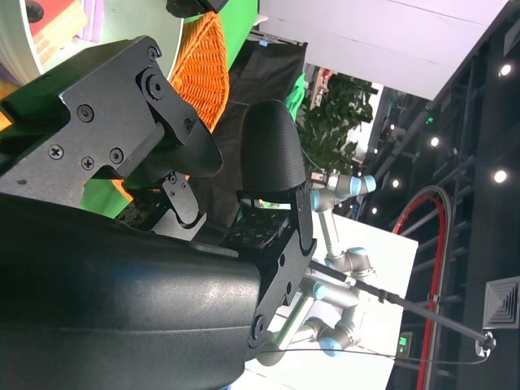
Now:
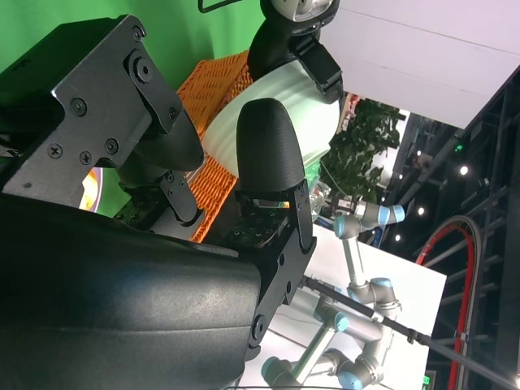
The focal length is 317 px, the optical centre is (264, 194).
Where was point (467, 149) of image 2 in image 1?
[438, 120]
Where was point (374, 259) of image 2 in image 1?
[349, 230]
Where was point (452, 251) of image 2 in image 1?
[425, 220]
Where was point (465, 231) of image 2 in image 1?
[437, 201]
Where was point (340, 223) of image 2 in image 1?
[315, 196]
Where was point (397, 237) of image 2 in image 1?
[374, 210]
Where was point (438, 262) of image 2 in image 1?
[412, 231]
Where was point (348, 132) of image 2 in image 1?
[322, 107]
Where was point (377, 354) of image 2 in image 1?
[355, 319]
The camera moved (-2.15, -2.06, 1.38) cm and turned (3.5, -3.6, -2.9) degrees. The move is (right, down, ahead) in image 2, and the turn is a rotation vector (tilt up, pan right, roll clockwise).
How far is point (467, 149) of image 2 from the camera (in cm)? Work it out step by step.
Same point in image 1: (438, 120)
Lens distortion: small
Corrected for the turn = (438, 120) rotated by (-3.5, 3.6, 2.9) degrees = (466, 147)
Disparity in y = 147 - 149 = -2 px, too small to triangulate
Estimated depth ~ 477.6 cm
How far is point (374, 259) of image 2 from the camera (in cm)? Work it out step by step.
Same point in image 1: (349, 230)
Lens distortion: small
Corrected for the turn = (349, 230) rotated by (-3.5, 3.6, 2.9) degrees = (369, 256)
Disparity in x = 369 - 374 = -5 px, too small to triangulate
Estimated depth ~ 190.4 cm
